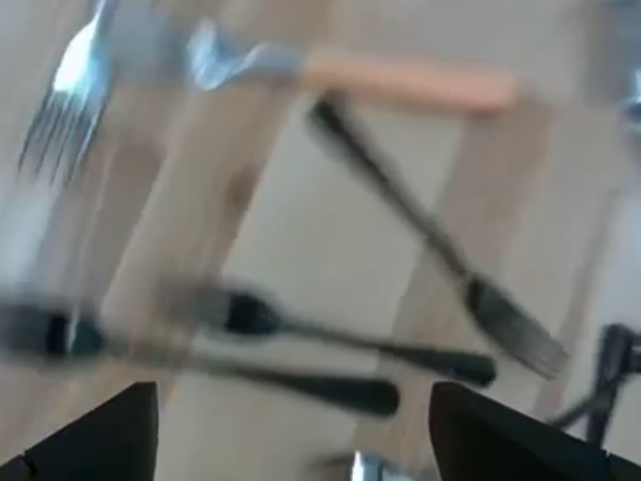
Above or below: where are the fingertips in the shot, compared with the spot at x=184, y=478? above
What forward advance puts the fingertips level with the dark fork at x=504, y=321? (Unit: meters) around 0.176 meters
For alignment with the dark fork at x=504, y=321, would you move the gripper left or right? right
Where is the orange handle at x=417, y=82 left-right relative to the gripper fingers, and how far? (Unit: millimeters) right 73 millimeters
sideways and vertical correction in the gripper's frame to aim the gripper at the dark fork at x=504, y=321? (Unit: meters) right 0.122 meters, then down 0.050 meters
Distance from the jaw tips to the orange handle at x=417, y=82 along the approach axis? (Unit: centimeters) around 20.1 centimeters
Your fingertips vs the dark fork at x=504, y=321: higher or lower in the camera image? lower
